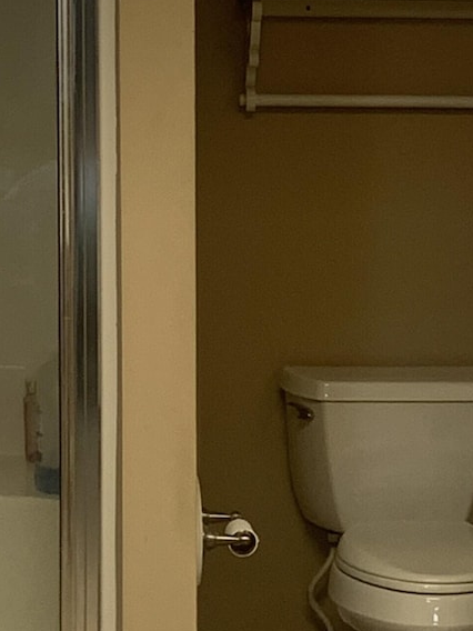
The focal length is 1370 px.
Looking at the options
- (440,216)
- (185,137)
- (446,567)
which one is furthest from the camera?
(440,216)

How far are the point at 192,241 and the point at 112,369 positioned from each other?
262mm

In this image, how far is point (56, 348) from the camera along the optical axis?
7.40 ft

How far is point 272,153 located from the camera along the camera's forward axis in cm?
303

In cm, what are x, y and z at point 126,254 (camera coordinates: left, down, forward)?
(16, -9, 200)

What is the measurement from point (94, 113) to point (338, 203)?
1.04 m

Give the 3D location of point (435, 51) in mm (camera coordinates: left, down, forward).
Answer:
(-439, -581, 3031)

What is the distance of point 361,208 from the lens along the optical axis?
10.0ft

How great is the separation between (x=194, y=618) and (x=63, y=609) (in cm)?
27

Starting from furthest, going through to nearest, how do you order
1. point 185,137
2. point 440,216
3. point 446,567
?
point 440,216, point 446,567, point 185,137

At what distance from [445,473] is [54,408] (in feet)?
3.38

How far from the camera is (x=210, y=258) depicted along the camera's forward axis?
3038 mm

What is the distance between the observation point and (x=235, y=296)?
305 cm

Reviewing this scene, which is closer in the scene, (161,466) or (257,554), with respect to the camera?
(161,466)

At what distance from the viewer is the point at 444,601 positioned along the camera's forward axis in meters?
2.53

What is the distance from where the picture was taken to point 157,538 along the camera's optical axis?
6.64ft

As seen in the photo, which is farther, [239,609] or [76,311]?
[239,609]

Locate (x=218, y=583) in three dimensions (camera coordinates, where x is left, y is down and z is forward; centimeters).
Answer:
(4, 61, 310)

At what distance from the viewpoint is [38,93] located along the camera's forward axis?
2.22 m

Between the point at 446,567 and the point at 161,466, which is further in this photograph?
the point at 446,567

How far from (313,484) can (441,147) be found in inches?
31.6

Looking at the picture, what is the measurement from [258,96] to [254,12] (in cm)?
18

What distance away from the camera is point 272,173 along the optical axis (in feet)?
9.96
